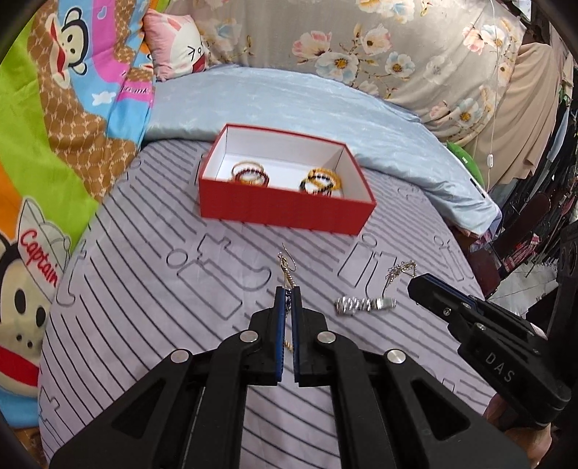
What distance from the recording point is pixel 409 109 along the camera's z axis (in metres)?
1.01

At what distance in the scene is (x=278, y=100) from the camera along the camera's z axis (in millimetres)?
600

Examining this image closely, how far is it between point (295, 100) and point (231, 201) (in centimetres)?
57.3

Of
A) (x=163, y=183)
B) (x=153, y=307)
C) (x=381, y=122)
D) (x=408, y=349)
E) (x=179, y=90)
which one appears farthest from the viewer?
(x=381, y=122)

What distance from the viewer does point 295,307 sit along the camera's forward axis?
0.10m

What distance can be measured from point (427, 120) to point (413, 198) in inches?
38.42

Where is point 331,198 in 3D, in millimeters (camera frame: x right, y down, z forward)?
(52, -43, 266)

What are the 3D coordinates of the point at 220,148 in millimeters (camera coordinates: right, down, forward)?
(-114, -144, 344)

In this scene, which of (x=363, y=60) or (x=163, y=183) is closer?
(x=163, y=183)

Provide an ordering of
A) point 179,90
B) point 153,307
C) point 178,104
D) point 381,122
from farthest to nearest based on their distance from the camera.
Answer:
point 381,122
point 179,90
point 178,104
point 153,307

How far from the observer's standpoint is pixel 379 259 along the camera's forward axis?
0.997 ft

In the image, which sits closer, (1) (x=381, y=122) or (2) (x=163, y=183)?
(2) (x=163, y=183)

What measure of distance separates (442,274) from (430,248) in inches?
2.17

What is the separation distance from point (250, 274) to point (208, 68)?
109.8 centimetres

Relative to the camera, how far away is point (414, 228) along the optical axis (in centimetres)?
37.5

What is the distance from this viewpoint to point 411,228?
37.2 cm

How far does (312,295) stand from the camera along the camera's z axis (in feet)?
0.81

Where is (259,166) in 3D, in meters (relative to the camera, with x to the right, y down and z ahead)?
(-0.053, -0.123, 0.389)

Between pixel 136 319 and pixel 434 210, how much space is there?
1.941 feet

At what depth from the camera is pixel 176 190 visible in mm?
305

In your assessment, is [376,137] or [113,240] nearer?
[113,240]

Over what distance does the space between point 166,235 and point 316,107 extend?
0.62 m

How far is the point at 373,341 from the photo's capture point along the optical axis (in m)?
0.22
